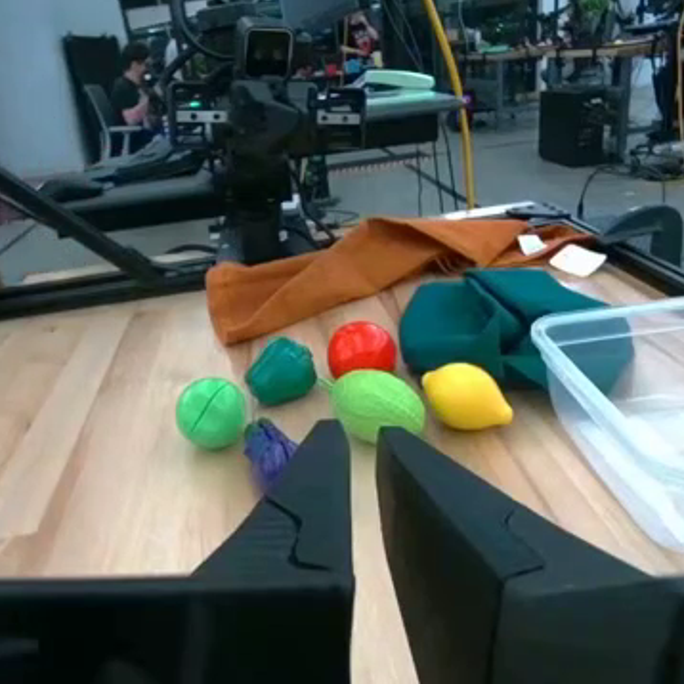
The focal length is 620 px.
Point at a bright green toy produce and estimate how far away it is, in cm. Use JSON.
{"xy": [211, 407], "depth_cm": 41.9}
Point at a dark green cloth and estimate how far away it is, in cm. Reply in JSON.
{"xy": [465, 314], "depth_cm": 52.5}
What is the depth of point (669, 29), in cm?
406.0
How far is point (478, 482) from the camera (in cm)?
8.4
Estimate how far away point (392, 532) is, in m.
0.089
